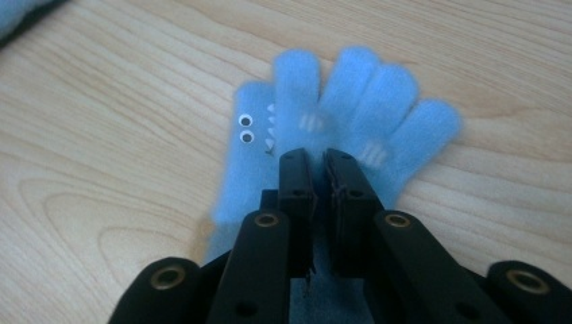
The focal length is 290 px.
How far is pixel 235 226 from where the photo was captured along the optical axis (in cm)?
9.3

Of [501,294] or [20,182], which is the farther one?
[20,182]

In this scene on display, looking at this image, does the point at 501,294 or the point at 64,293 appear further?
the point at 64,293

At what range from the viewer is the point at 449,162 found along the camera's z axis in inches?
4.54

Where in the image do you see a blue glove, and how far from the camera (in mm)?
(351, 101), 109 mm

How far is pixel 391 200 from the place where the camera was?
9.6 cm

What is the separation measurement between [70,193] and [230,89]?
0.263 ft

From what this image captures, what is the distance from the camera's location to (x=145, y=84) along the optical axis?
0.138 m

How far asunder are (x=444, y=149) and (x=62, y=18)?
0.660 ft

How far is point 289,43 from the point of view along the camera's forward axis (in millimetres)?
141

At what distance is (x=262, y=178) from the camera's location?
98 mm

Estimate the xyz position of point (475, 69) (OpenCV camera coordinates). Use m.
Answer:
(0.086, -0.042, 0.130)

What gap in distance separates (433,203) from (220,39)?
121mm

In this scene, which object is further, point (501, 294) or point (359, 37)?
point (359, 37)

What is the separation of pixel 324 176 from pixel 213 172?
4.8 centimetres

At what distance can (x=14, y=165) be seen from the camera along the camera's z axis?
127 mm

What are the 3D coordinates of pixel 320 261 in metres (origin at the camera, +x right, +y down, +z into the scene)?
(0.011, 0.029, 0.087)

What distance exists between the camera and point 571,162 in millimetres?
113
